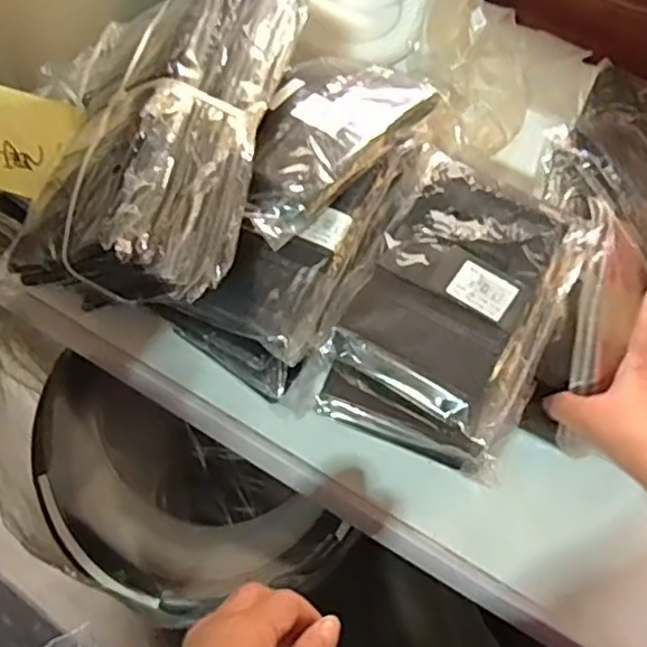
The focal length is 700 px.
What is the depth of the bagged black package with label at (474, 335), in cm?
50.6
